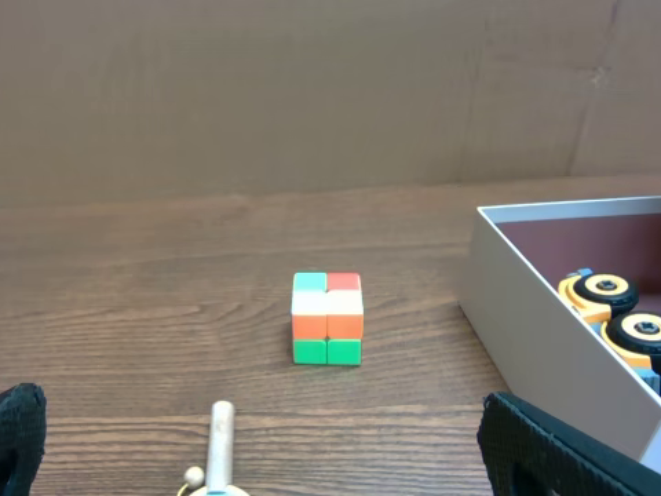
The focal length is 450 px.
Prompt: How far are the gripper fingertips from the colour cube?
Response: 22.9 cm

